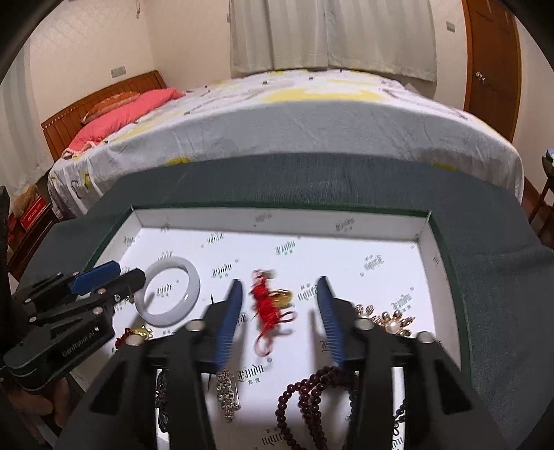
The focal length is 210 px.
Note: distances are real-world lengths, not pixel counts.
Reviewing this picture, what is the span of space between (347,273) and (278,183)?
178 mm

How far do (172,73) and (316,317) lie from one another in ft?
7.689

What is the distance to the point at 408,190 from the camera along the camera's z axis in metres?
0.251

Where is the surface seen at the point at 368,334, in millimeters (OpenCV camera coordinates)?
(33, 38, 68)

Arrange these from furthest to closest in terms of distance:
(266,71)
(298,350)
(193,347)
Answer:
1. (266,71)
2. (298,350)
3. (193,347)

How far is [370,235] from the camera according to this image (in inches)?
6.97

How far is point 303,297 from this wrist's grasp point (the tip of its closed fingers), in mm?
30

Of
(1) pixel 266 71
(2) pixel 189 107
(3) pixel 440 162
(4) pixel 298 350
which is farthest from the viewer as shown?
(1) pixel 266 71

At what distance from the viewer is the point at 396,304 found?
0.134 m

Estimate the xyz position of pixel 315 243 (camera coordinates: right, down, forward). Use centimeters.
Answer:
(3.2, 1.0, 18.5)

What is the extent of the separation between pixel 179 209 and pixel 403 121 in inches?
14.73

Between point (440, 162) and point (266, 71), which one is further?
point (266, 71)

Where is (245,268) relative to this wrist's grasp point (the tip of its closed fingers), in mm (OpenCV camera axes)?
(-30, -6, 47)

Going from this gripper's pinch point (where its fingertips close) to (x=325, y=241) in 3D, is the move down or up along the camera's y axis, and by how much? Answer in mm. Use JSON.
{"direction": "up", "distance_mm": 29}

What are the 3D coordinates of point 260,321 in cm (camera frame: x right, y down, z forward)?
(-1.4, 6.4, 14.2)

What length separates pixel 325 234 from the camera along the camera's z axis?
0.616ft

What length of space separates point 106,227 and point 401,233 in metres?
0.400

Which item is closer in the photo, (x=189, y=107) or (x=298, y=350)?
(x=298, y=350)

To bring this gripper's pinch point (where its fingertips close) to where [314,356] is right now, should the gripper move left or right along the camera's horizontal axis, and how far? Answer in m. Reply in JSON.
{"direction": "right", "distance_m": 0.021}

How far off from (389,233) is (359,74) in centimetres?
132.9

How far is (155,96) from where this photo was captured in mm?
1043

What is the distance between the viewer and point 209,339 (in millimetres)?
70

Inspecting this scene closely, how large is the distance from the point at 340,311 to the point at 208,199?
25.5 cm

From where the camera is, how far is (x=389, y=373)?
1.89 inches

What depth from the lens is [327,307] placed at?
92 mm

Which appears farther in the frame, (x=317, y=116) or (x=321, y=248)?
(x=317, y=116)

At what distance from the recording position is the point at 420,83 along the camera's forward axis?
43.57 inches
